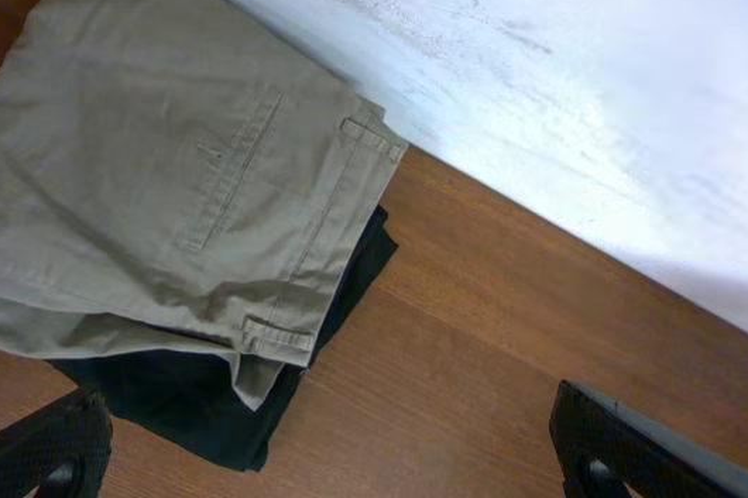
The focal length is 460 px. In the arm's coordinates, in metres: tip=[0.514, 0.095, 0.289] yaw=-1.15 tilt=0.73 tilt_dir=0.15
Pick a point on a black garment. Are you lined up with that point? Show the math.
Black garment: pixel (165, 387)
Spot straight below the gripper: (249, 373)
Gap right in the image ≈ -0.059 m
Gap up in the image ≈ -0.011 m
Image right, in the arm's axes = (cos(yaw), sin(yaw)) = (cos(-1.15), sin(-1.15)) = (0.408, -0.913)
Image up, in the arm's axes = (-sin(yaw), cos(yaw)) = (0.913, 0.408)
Move = gap right × image right + gap up × image up = -0.059 × (0.408, -0.913) + (-0.011) × (0.913, 0.408) = (-0.034, 0.049) m
Target = tip + move = (0.514, 0.095) + (-0.034, 0.049) = (0.480, 0.144) m
Length of the move = √((-0.034)² + 0.049²) = 0.060 m
Lined up (within 0.02 m)? 0.060 ≥ 0.02, so no
